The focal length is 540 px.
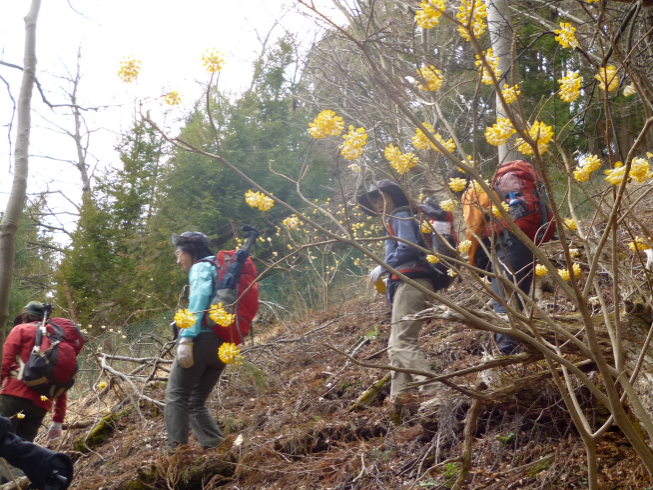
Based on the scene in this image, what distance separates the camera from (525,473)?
2.89 m

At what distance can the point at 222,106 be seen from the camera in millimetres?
14225

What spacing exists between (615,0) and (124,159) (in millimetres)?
11847

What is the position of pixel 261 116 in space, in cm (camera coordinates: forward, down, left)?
(1452, -342, 174)

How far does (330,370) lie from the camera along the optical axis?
596 centimetres

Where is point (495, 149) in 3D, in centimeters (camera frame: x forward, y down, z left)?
(874, -154, -274)

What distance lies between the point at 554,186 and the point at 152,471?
20.4 ft

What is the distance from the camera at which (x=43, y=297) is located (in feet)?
48.5

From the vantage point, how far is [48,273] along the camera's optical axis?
14.6 metres

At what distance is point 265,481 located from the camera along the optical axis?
409 centimetres

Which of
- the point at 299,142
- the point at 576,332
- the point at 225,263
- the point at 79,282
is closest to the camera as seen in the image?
the point at 576,332

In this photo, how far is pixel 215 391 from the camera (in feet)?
21.7

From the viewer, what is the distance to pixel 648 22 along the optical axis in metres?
4.27

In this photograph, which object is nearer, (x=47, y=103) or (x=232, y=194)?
(x=47, y=103)

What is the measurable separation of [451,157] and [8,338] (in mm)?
5024

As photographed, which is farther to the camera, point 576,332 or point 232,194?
point 232,194

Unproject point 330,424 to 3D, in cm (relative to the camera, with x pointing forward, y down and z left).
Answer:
(450, 149, -4)

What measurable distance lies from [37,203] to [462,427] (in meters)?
13.5

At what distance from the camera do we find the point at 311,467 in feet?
13.2

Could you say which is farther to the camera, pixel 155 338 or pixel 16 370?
pixel 155 338

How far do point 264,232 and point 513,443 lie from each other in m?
9.51

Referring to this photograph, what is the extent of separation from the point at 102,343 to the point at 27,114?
5.85m

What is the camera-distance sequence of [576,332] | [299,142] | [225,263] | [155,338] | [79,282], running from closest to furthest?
[576,332]
[225,263]
[155,338]
[79,282]
[299,142]
